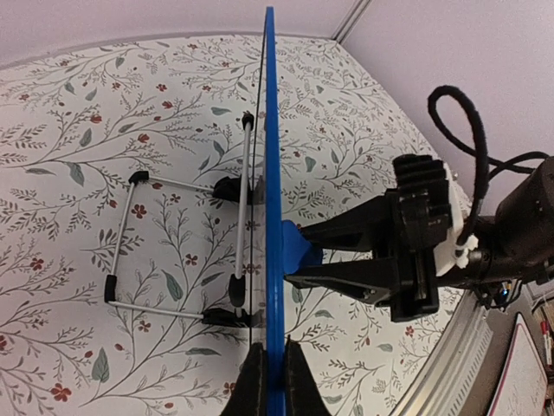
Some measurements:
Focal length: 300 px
If you measured straight from the spot at pixel (297, 400) to the spot at pixel (443, 263) with a ruler, what would you get? Use a full sentence.
A string stretched from the spot at pixel (297, 400) to the spot at pixel (443, 263) would measure 0.141 meters.

Please tell me the depth of the spot at pixel (77, 310) as seen from the camera. Use a full sentence.
The spot at pixel (77, 310) appears at a camera distance of 0.224 meters.

What's the range from the camera to the spot at pixel (333, 335)? Use a full sentence.
In camera coordinates, the spot at pixel (333, 335) has a depth of 0.324 meters.

What's the z-distance of the spot at pixel (443, 263) from the camera? Use a full sentence.
The camera is separated from the spot at pixel (443, 263) by 0.160 meters.

depth from camera for the spot at pixel (451, 336)
Use a full sentence.
Measured from the camera, the spot at pixel (451, 336) is 0.402 meters away.

As seen in the photo, which lies farther from the camera: the spot at pixel (452, 399) or the spot at pixel (297, 400)? Use a full sentence.
Of the spot at pixel (452, 399) and the spot at pixel (297, 400), the camera is farther from the spot at pixel (452, 399).

Taking depth into account, what's the distance between the spot at pixel (451, 336) and the spot at pixel (333, 335)? Use a full sentence.
The distance from the spot at pixel (451, 336) to the spot at pixel (333, 335) is 0.249 meters.

What distance is the spot at pixel (120, 135) from the camera at? Use a full sentence.
Relative to the camera, the spot at pixel (120, 135) sits at a depth of 0.335 meters.

